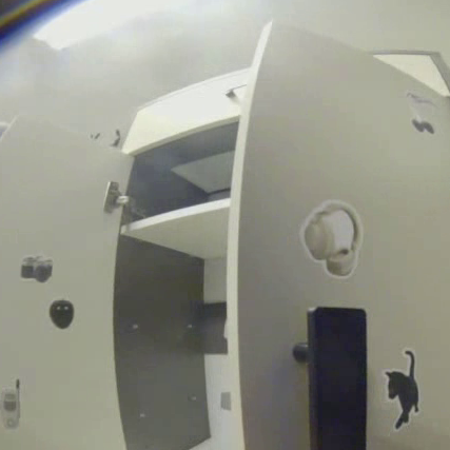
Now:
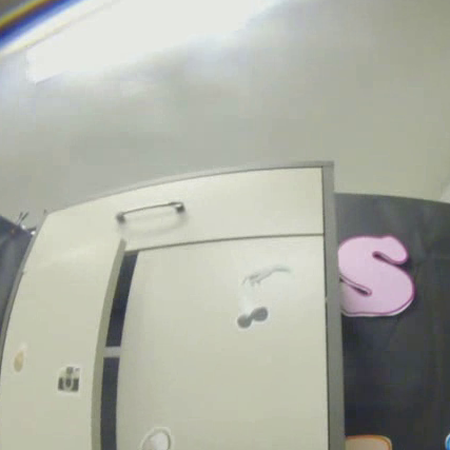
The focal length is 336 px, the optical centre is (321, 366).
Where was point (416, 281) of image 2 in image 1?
out of view
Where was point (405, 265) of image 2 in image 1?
out of view
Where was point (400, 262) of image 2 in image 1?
out of view
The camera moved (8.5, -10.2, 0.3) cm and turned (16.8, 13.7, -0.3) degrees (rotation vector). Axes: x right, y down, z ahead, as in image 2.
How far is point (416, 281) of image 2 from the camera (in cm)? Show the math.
Match in image 1: out of view, so can't triangulate
Depth ≈ 75.1 cm
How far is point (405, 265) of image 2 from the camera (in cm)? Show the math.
Match in image 1: out of view, so can't triangulate
Depth ≈ 76.9 cm
